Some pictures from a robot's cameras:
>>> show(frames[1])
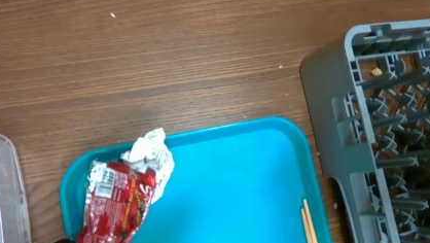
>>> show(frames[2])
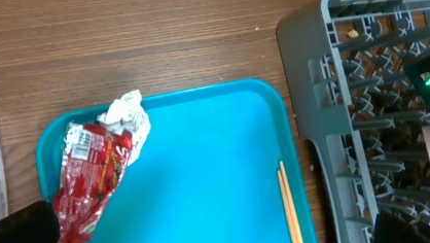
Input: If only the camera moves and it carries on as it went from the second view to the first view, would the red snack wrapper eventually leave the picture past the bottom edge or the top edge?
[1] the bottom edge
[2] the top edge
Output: 1
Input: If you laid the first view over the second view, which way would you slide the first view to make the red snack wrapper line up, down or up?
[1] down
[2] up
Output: 2
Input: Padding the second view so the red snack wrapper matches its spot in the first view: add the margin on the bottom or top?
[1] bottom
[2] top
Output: 2
